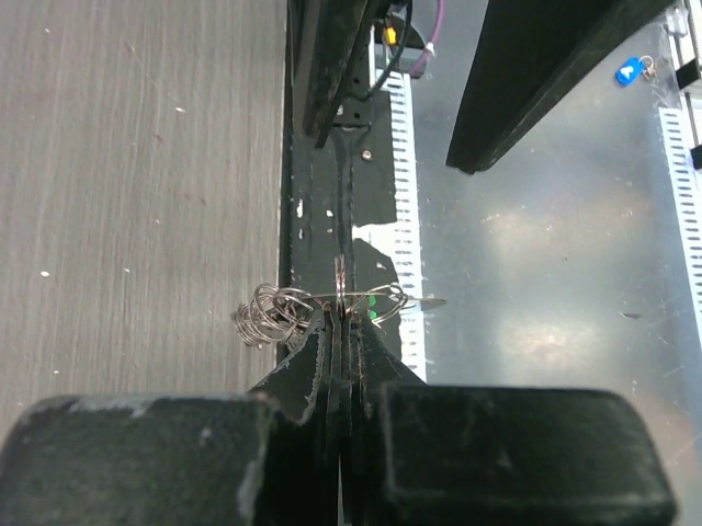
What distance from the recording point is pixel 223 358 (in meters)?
0.368

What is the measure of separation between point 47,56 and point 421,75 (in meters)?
0.364

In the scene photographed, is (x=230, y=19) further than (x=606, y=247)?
No

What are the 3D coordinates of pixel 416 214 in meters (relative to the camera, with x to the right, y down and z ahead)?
(0.065, -0.052, 0.436)

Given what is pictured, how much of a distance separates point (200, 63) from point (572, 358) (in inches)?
18.84

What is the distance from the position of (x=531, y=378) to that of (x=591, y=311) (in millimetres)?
106

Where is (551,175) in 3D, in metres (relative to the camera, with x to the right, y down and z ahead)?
(0.225, -0.101, 0.484)

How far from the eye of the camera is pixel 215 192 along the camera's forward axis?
1.298 ft

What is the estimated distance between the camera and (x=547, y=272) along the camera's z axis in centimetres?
45.7

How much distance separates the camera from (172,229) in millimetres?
380

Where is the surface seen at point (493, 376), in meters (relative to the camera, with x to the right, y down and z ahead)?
(0.137, 0.108, 0.418)

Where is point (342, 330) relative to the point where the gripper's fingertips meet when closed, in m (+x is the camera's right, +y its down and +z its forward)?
(0.001, -0.001, -0.034)

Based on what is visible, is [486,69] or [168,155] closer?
[486,69]

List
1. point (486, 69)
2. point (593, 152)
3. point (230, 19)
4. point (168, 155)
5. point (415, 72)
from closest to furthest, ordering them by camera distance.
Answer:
1. point (486, 69)
2. point (168, 155)
3. point (230, 19)
4. point (415, 72)
5. point (593, 152)

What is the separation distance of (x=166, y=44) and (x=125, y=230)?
0.191m

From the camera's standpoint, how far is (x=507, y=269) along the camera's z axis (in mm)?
447

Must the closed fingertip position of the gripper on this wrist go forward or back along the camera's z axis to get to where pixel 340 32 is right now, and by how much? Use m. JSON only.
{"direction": "back", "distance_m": 0.072}

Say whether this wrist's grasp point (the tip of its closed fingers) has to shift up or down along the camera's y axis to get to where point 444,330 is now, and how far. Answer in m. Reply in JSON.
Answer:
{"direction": "down", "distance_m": 0.045}

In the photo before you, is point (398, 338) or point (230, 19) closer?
point (398, 338)

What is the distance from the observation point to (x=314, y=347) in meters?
0.102

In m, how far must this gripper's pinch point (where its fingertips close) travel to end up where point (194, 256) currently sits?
0.268

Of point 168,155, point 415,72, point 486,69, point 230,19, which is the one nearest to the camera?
point 486,69

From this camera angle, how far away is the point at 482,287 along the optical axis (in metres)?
0.436

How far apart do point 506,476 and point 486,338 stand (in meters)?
0.417

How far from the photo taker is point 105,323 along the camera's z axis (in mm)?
352

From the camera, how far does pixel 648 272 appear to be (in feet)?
1.601
